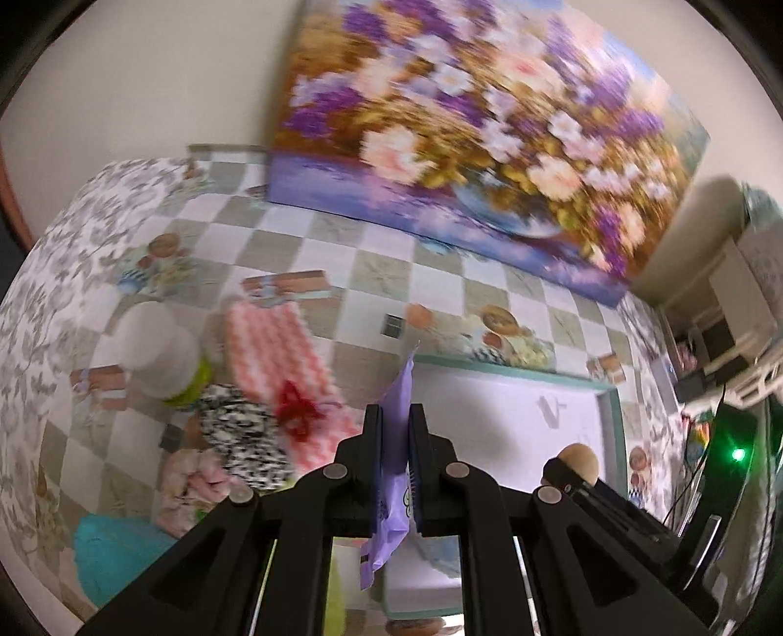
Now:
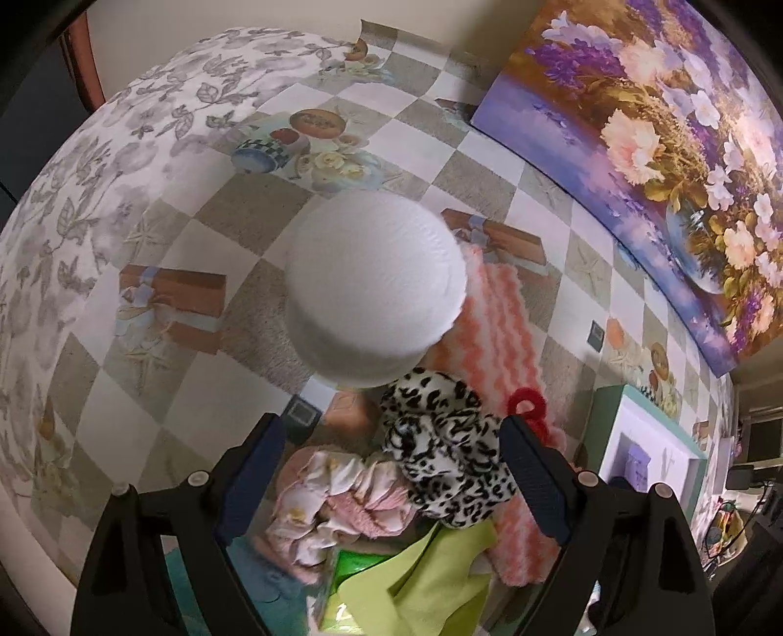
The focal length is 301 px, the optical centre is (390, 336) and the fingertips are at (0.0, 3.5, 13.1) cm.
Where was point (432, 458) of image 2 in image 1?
[215, 433]
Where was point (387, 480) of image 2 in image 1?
[213, 461]
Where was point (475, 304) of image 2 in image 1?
[239, 338]
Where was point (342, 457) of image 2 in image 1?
[189, 451]
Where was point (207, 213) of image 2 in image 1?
[109, 328]
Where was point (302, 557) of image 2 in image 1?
[183, 524]
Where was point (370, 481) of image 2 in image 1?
[204, 463]
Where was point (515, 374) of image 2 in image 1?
[301, 377]
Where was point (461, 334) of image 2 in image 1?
[237, 358]
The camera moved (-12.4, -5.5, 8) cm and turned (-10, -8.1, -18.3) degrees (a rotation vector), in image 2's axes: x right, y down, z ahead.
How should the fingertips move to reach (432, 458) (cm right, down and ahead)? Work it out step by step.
Same point in image 1: (215, 433)
Lens distortion: too large to triangulate
Estimated depth ≈ 12.0 cm
Right of the camera ≈ 1.8 cm
Down from the camera ≈ 5.2 cm
Offset = (right, down, depth) − fingertips = (1.8, 5.2, 12.0) − (0.0, 3.5, 13.1) = (1.8, 1.7, -1.1) cm
Between the fingers? maybe
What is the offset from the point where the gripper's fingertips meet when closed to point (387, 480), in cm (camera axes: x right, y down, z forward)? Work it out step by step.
Same point in image 1: (213, 461)
Lens distortion: too large to triangulate
Estimated depth ≈ 13.8 cm
Right of the camera ≈ -0.1 cm
Down from the camera ≈ 7.2 cm
Offset = (right, down, depth) − fingertips = (-0.1, 7.2, 13.8) − (0.0, 3.5, 13.1) = (-0.1, 3.7, 0.7) cm
Between the fingers? no
